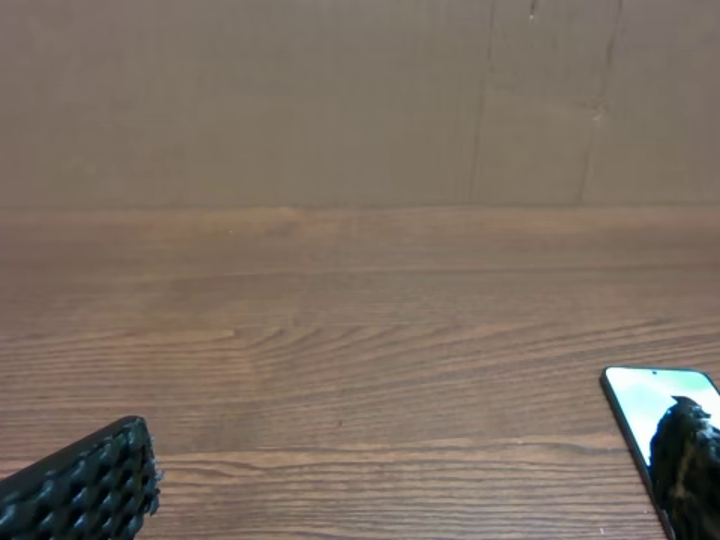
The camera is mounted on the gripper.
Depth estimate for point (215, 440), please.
30.2 centimeters

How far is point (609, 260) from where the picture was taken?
49.3 centimeters

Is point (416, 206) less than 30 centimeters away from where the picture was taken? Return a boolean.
False

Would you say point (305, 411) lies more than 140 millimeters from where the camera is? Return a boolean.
True

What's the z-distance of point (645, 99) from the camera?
56.4 centimeters

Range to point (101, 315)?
41.8 centimeters

